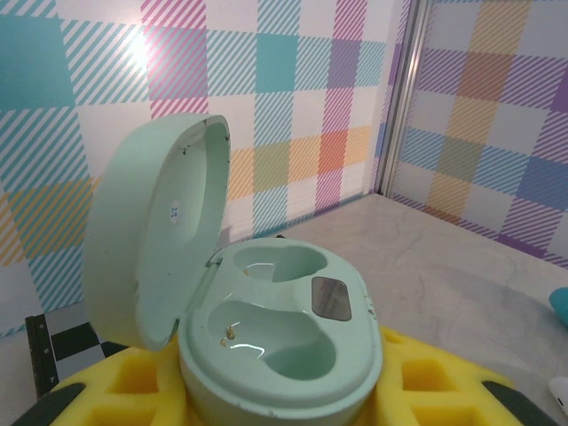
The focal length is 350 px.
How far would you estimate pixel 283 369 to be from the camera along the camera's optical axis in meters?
0.068

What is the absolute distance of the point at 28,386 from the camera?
358mm

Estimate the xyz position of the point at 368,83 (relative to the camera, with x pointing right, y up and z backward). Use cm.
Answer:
(19.5, 28.3, -75.5)

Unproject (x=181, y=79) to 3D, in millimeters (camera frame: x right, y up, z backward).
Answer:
(-132, 183, -471)

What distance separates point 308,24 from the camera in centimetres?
58.3

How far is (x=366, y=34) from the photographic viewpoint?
690 mm

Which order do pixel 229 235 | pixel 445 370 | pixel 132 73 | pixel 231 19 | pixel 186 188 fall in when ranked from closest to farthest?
pixel 445 370 < pixel 186 188 < pixel 132 73 < pixel 231 19 < pixel 229 235

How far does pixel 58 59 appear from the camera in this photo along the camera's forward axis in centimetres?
37.1

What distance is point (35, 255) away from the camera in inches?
16.72

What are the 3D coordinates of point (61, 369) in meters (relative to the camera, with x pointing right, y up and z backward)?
(-0.208, -0.149, -0.330)

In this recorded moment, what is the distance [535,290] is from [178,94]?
0.627 metres

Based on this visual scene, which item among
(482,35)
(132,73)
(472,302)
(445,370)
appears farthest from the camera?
(482,35)

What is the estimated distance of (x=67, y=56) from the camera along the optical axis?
0.376 m

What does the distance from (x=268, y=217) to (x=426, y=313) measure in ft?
1.084

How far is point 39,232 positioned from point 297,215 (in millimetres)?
468

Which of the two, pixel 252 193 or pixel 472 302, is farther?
pixel 252 193

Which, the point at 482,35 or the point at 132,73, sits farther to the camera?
the point at 482,35

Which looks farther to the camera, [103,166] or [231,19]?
[231,19]

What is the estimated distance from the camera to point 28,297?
0.437 m

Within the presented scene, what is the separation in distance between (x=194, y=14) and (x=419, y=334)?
512mm

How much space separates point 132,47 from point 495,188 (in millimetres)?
737

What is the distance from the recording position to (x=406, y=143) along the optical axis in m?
0.870

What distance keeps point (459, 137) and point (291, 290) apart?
824 millimetres
